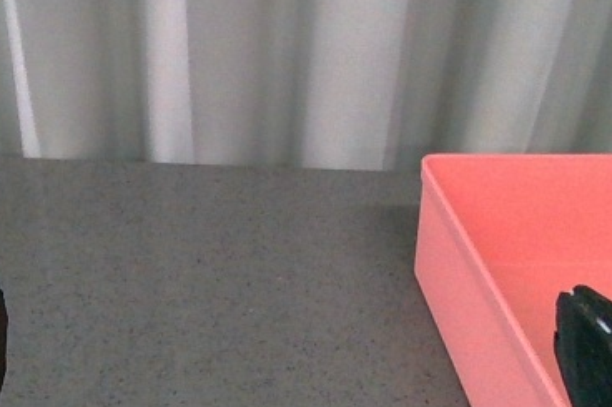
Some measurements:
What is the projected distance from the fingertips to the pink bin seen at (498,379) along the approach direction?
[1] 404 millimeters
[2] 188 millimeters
2
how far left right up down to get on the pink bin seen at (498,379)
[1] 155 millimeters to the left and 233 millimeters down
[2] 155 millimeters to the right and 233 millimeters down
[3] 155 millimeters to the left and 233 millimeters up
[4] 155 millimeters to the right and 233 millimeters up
2
